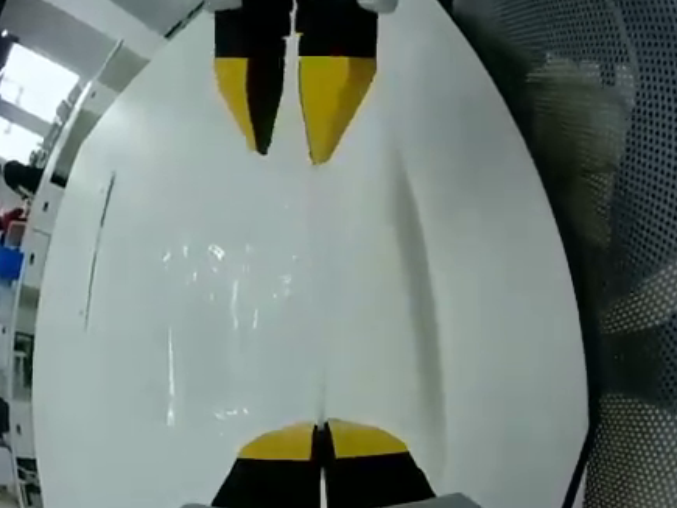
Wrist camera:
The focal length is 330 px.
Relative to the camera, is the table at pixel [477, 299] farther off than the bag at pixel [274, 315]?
no
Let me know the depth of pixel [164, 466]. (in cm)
It's about 23.1 cm away.
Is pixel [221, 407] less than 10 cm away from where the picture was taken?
no
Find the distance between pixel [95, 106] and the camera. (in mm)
2047 mm.
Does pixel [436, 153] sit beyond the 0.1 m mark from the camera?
yes
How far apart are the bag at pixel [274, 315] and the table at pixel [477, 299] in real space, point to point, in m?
Around 0.129 m, point to point.
